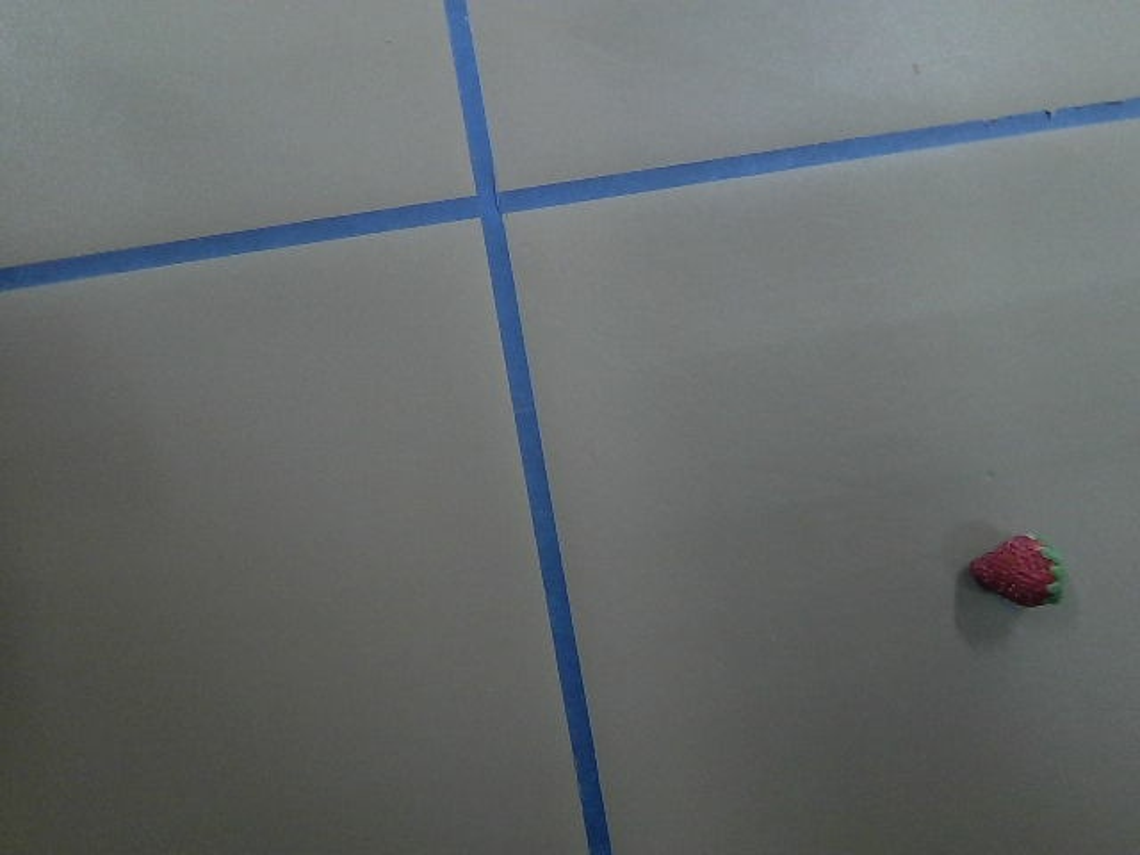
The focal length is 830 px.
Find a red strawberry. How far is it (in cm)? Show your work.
Location: (1023, 570)
Edge pixels: (1006, 598), (1036, 539)
Apparent size = sqrt((1036 - 1006)^2 + (598 - 539)^2) = 66 px
Actual size: about 2.9 cm
Distance from the camera = focal length * actual size / apparent size = 830 * 2.9 / 66 = 36.5 cm
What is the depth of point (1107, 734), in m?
0.381
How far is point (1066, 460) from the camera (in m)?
0.383
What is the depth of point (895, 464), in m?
0.378
